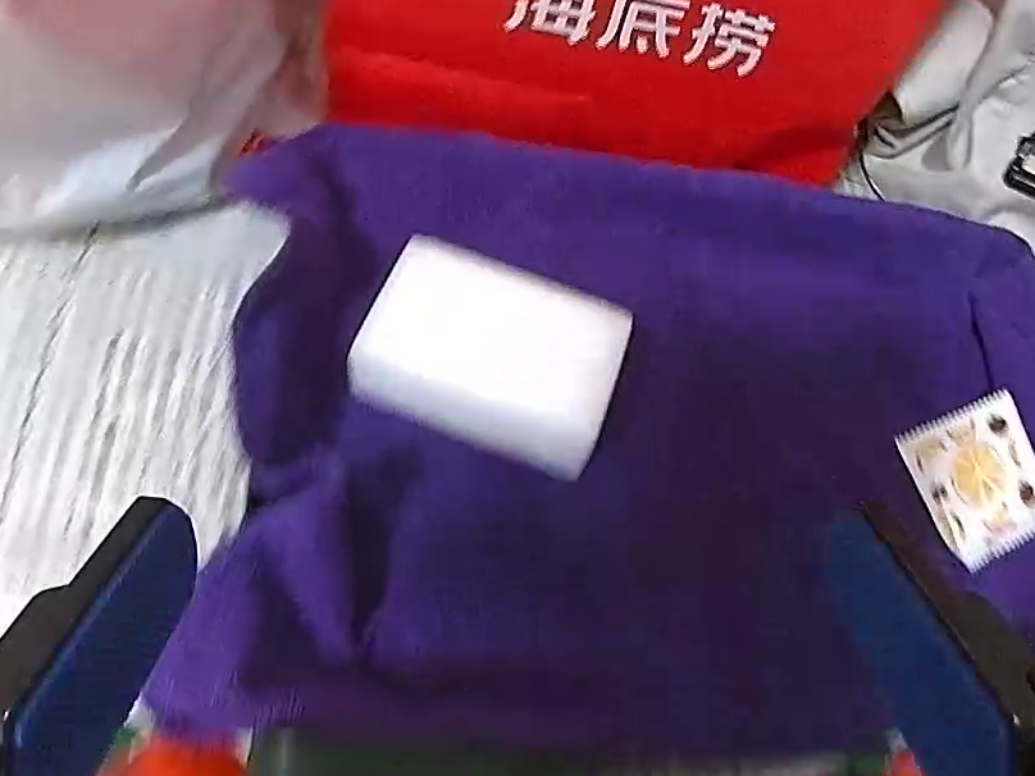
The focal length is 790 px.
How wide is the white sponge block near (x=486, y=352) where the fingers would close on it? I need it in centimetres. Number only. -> 7.9
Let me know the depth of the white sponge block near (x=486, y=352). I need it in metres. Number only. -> 0.240
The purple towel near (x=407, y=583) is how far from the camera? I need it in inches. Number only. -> 8.8
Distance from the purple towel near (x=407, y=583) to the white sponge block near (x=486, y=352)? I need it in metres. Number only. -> 0.075
